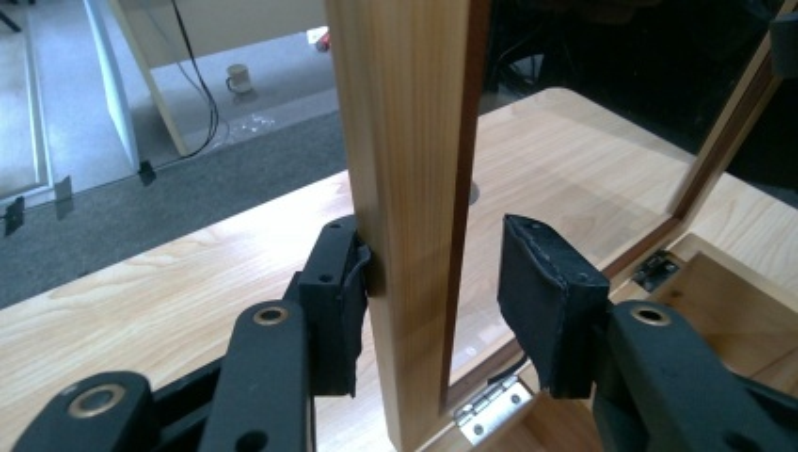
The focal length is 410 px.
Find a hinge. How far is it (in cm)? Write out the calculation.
Location: (492, 407)
Edges: (462, 432), (520, 384)
Apparent span = √((520 - 462)² + (432 - 384)²) = 75 px
Actual span ≈ 3.6 cm
Depth = focal length · actual span / apparent span = 410 · 3.6 / 75 = 19.7 cm
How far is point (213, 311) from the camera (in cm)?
30.7
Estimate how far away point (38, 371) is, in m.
0.275
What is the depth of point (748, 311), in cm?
24.3
